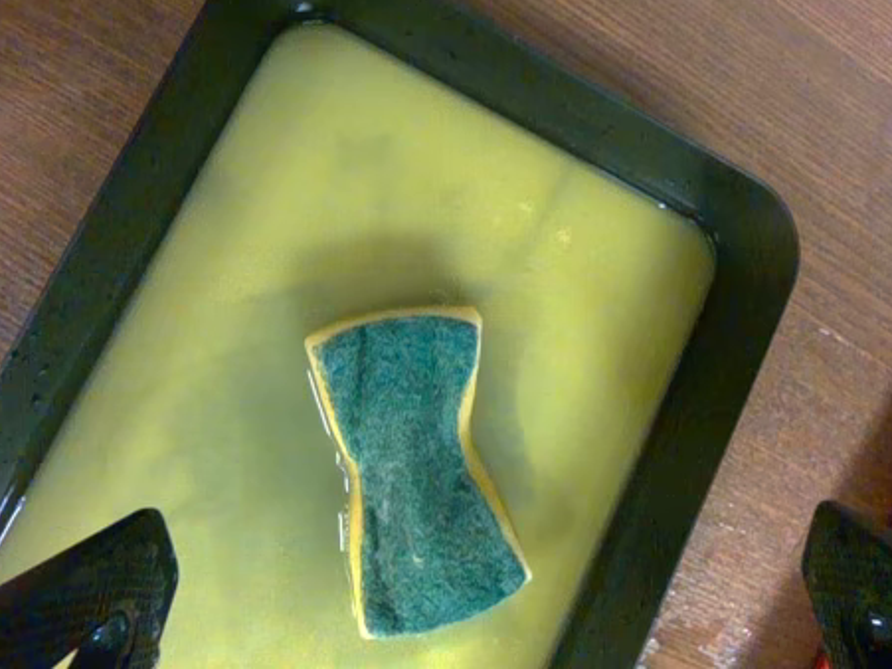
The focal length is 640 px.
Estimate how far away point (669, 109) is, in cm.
24.2
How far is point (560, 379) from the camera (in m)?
0.22
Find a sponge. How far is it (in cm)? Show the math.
Location: (434, 553)
Edges: (388, 314), (447, 621)
Apparent size = √((447 − 388)² + (621 − 314)²) = 313 px
Actual size ≈ 9.1 cm
Distance from the camera = focal length × actual size ÷ apparent size = 640 × 9.1 ÷ 313 = 18.6 cm
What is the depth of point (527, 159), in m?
0.22
